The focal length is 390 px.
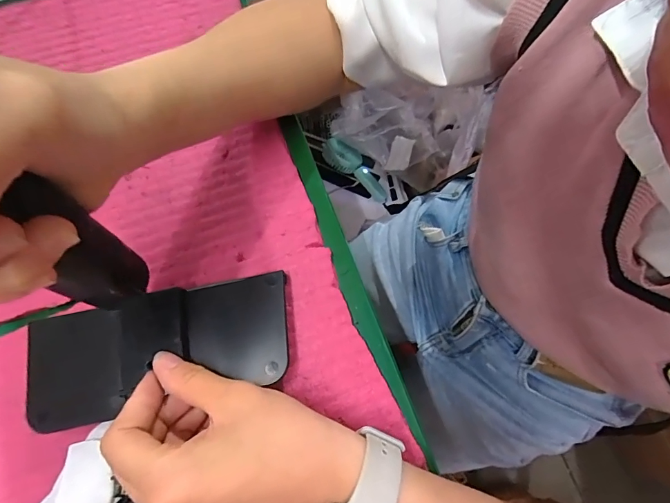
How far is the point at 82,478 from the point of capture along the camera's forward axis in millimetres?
234

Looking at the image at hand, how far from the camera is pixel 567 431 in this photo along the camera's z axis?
0.43m

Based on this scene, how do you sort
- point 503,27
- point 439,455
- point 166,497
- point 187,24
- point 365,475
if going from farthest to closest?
point 439,455
point 187,24
point 503,27
point 365,475
point 166,497

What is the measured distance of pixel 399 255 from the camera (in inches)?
20.19

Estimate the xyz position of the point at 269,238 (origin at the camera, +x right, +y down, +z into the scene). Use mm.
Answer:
(-48, -9, 284)

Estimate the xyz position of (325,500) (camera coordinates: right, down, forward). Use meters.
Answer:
(-0.004, 0.119, 0.185)

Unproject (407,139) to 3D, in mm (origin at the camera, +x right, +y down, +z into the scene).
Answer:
(156, -241, 833)

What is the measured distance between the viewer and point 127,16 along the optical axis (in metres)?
0.36

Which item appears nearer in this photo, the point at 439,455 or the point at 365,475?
the point at 365,475

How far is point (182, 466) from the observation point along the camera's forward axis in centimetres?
16.7

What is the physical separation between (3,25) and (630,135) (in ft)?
1.62

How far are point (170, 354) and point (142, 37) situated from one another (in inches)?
11.64

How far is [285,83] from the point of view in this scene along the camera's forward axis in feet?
0.88

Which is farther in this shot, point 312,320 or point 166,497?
point 312,320

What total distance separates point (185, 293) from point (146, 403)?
73 millimetres

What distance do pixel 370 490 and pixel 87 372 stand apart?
6.98 inches

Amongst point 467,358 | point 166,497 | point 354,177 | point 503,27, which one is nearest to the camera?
point 166,497

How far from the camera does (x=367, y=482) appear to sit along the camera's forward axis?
0.18 meters

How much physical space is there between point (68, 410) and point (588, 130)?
1.098 ft

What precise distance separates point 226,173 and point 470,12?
19.5 cm

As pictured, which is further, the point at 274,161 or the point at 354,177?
the point at 354,177

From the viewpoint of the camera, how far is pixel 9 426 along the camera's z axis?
0.816ft

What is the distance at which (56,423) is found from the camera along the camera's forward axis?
0.23 m
